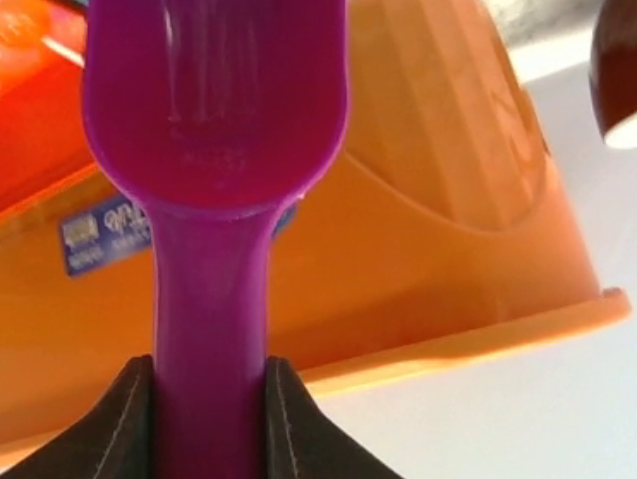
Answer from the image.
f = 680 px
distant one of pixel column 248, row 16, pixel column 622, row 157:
pixel column 622, row 157
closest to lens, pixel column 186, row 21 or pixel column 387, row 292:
pixel column 186, row 21
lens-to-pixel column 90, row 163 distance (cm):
26.3
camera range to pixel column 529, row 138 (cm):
27.5
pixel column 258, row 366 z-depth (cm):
12.6
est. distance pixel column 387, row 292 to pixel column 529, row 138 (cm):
8.9
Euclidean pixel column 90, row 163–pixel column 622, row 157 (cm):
39.4
